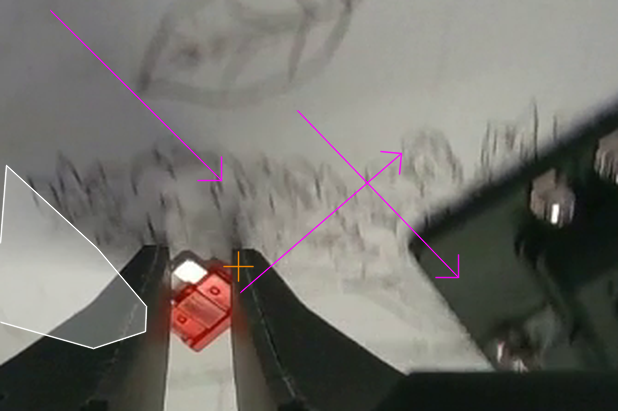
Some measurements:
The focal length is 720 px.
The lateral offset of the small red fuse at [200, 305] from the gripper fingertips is 0.5 cm to the right.
